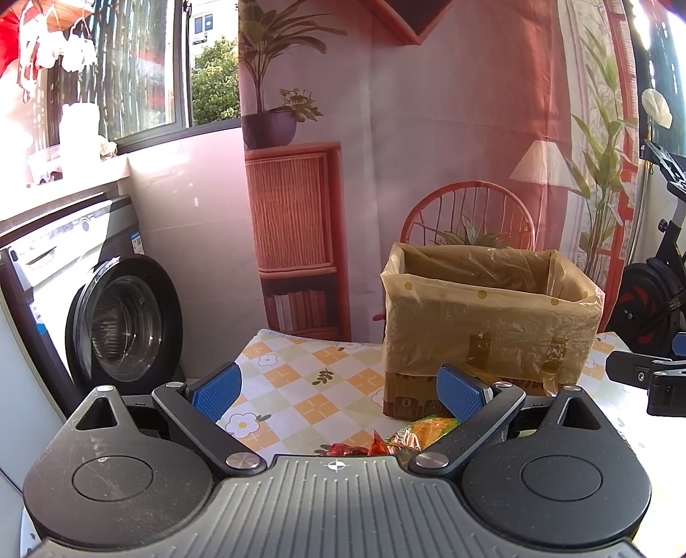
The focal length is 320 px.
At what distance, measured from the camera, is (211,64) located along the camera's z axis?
439.2 centimetres

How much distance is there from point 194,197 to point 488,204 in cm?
89.5

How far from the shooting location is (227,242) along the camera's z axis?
3.417 feet

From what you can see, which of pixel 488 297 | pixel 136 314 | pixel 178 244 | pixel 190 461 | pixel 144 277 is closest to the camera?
pixel 190 461

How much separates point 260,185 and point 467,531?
699mm

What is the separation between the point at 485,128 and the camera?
628 mm

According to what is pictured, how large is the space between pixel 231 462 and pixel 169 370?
108.6 cm

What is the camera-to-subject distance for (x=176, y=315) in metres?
1.01

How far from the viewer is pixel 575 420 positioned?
0.241 ft

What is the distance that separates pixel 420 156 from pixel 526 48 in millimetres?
449

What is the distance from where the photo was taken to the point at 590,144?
0.63m

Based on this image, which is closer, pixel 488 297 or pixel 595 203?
pixel 488 297

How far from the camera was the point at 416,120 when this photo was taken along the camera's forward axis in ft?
2.03

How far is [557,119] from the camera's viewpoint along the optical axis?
609 mm

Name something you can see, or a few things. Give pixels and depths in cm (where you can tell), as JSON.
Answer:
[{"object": "washing machine", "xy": [120, 317], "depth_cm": 96.1}, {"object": "table", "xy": [299, 386], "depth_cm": 54.6}, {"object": "cardboard box", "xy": [489, 326], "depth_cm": 35.0}, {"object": "orange-green snack packet", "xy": [424, 432], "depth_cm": 35.3}, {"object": "red wrapper", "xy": [347, 450]}]

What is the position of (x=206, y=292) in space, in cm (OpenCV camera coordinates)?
(-47.9, 0.7, 111.7)

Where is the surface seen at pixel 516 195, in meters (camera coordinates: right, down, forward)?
(0.454, -0.239, 0.699)

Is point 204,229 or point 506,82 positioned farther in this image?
point 204,229
